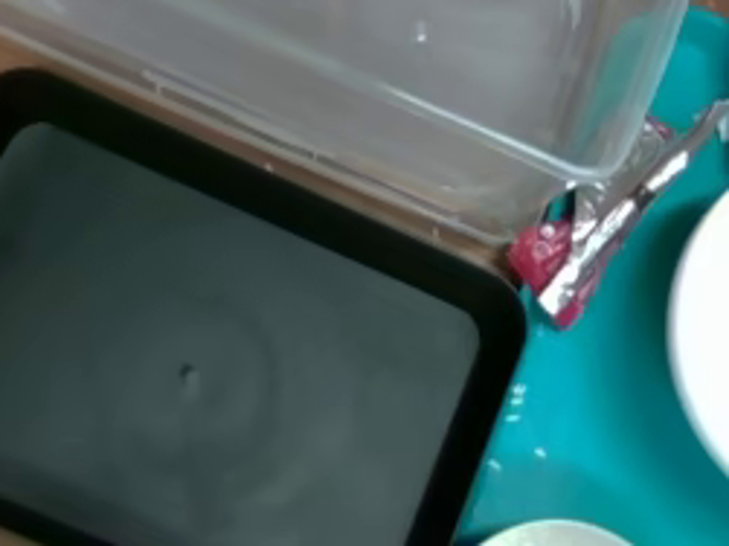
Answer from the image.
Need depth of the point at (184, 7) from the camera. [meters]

0.377 m.

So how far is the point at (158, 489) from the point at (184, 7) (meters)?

Roughly 0.207 m in a straight line.

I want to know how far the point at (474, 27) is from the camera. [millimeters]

Close to 503 mm.

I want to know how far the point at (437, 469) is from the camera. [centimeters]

Its depth is about 44.1 cm.

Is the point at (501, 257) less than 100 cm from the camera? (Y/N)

Y

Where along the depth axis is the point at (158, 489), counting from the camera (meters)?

0.417 m.

